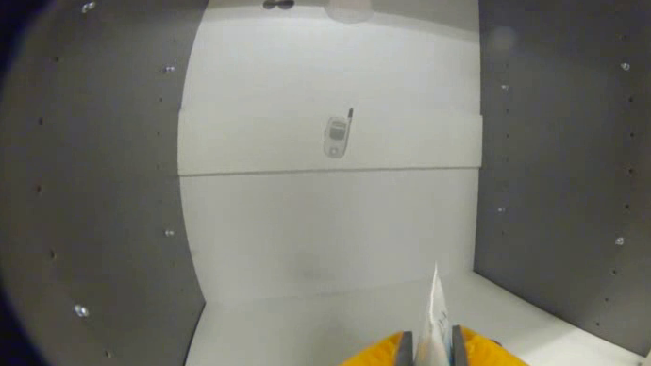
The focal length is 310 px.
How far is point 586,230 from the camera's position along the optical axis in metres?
0.194

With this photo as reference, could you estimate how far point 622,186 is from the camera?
6.15 inches

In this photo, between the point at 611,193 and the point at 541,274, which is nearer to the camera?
the point at 611,193

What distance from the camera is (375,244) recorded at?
0.356m

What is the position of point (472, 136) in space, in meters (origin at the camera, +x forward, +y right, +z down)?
(0.358, 0.189, -0.072)

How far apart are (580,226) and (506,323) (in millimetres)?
139

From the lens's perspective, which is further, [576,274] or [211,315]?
[211,315]

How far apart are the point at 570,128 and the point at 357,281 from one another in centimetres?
31.6

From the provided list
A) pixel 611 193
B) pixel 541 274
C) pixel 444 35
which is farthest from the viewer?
pixel 444 35

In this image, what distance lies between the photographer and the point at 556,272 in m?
0.230

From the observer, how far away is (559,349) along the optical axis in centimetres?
16.9

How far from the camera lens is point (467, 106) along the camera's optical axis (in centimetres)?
35.8

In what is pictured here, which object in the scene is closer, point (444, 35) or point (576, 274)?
point (576, 274)

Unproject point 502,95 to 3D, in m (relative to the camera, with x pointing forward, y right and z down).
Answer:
(0.315, 0.213, -0.130)

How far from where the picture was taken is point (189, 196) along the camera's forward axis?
322 millimetres

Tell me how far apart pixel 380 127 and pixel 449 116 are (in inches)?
3.75

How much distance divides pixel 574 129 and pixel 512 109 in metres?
0.099

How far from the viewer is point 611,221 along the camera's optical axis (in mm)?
166

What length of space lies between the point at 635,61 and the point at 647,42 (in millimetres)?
25

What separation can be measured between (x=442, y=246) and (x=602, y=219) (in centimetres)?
21.9

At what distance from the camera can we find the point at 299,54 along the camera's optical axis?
0.329 meters

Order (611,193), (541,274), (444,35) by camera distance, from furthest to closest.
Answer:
(444,35) → (541,274) → (611,193)

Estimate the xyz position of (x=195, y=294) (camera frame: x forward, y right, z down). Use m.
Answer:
(0.316, -0.167, 0.142)
